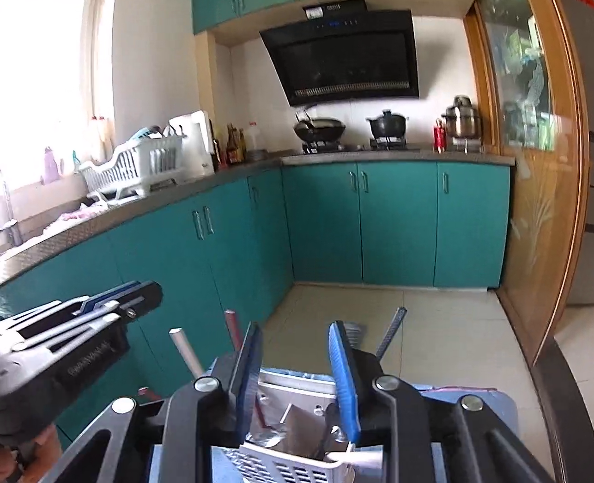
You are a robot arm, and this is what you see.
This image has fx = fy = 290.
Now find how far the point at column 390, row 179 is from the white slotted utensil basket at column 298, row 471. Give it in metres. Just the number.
1.40
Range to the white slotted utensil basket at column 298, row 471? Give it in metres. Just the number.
0.19
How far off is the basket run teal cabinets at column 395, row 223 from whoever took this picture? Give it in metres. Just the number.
1.47
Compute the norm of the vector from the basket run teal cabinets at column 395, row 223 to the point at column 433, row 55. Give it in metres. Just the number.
1.26
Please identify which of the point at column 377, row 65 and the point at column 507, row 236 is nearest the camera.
point at column 507, row 236
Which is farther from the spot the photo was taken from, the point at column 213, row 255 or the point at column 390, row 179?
point at column 390, row 179
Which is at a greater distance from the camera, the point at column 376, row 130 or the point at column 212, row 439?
point at column 376, row 130
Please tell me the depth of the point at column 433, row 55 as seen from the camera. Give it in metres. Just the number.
1.48
